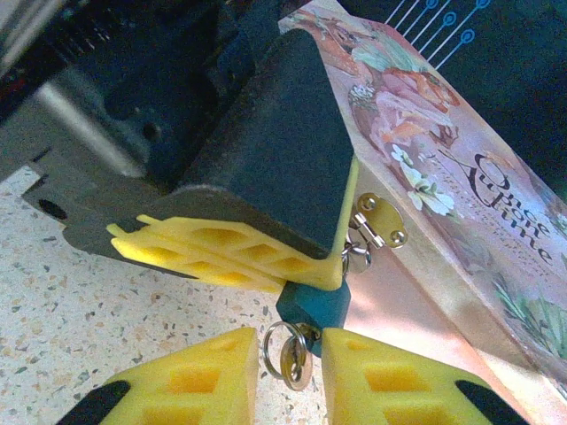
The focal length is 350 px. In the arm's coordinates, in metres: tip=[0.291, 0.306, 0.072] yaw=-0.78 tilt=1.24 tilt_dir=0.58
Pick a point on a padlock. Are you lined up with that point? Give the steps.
Padlock: at (315, 306)
Going straight down, the gripper lands at: (290, 344)
Error right in the picture ≈ 0.003 m
Error up in the picture ≈ 0.008 m
Picture right, in the arm's axes = (cos(yaw), sin(yaw)) = (cos(-0.78), sin(-0.78)) = (0.711, -0.703)
Picture up, in the arm's axes = (-sin(yaw), cos(yaw)) = (0.703, 0.711)
Move = error right × picture right + error up × picture up = 0.003 × (0.711, -0.703) + 0.008 × (0.703, 0.711) = (0.008, 0.004) m
Goal = tip + move = (0.291, 0.306) + (0.008, 0.004) = (0.299, 0.310) m
Length of the move = √(0.008² + 0.004²) = 0.009 m
Lined up (within 0.02 m)? 0.009 < 0.02, so yes
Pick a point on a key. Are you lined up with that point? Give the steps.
Key: at (296, 362)
Going straight down, the gripper lands at: (290, 344)
Error right in the picture ≈ 0.003 m
Error up in the picture ≈ -0.003 m
Picture right, in the arm's axes = (cos(yaw), sin(yaw)) = (cos(-0.78), sin(-0.78)) = (0.711, -0.703)
Picture up, in the arm's axes = (-sin(yaw), cos(yaw)) = (0.703, 0.711)
Move = error right × picture right + error up × picture up = 0.003 × (0.711, -0.703) + (-0.003) × (0.703, 0.711) = (0.000, -0.004) m
Goal = tip + move = (0.291, 0.306) + (0.000, -0.004) = (0.291, 0.302) m
Length of the move = √(0.000² + (-0.004)²) = 0.004 m
Lined up (within 0.02 m)? 0.004 < 0.02, so yes
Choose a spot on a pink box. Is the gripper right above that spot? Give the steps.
Pink box: at (461, 204)
Going straight down, the gripper lands at: (290, 344)
Error right in the picture ≈ 0.072 m
Error up in the picture ≈ 0.067 m
Picture right, in the arm's axes = (cos(yaw), sin(yaw)) = (cos(-0.78), sin(-0.78)) = (0.711, -0.703)
Picture up, in the arm's axes = (-sin(yaw), cos(yaw)) = (0.703, 0.711)
Move = error right × picture right + error up × picture up = 0.072 × (0.711, -0.703) + 0.067 × (0.703, 0.711) = (0.098, -0.003) m
Goal = tip + move = (0.291, 0.306) + (0.098, -0.003) = (0.389, 0.303) m
Length of the move = √(0.098² + (-0.003)²) = 0.098 m
Lined up (within 0.02 m)? 0.098 ≥ 0.02, so no
